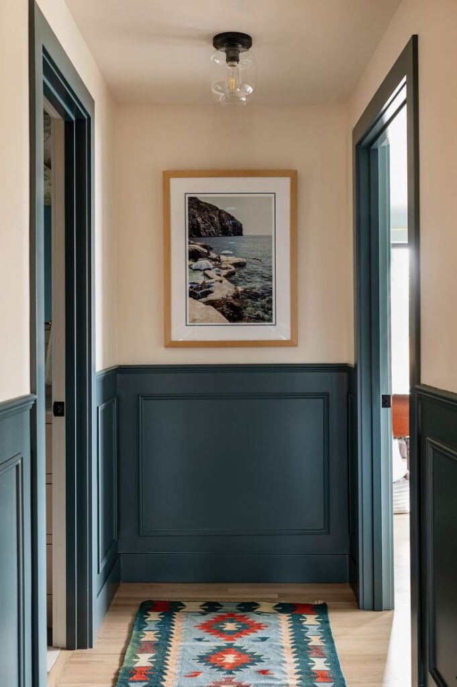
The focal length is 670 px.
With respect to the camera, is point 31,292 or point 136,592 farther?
point 136,592

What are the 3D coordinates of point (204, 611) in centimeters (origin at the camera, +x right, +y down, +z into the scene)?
(-11, 124, 312)

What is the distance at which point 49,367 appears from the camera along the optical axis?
3.16 metres

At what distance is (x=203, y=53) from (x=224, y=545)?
7.77 feet

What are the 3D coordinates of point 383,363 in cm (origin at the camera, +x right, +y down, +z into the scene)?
(73, 9, 317)

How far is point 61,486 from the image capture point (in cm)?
276

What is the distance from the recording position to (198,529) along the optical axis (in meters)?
3.50

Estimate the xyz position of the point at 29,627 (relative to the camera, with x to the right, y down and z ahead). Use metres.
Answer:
(-0.58, 0.83, 1.96)

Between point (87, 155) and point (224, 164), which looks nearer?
point (87, 155)

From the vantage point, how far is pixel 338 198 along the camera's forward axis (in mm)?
3508

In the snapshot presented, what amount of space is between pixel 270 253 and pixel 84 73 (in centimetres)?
126

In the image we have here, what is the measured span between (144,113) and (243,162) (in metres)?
0.57

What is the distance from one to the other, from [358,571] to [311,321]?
1253mm

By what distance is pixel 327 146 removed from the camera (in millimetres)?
3504

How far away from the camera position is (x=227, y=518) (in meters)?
3.50

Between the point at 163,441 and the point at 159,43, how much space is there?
1881 mm

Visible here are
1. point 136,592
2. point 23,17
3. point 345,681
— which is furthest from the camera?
point 136,592

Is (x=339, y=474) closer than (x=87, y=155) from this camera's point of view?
No

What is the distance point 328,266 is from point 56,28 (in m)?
1.77

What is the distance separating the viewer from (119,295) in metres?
3.51

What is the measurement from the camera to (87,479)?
2807 millimetres

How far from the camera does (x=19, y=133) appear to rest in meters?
1.87

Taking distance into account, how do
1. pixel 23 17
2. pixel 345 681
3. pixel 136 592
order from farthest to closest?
pixel 136 592
pixel 345 681
pixel 23 17
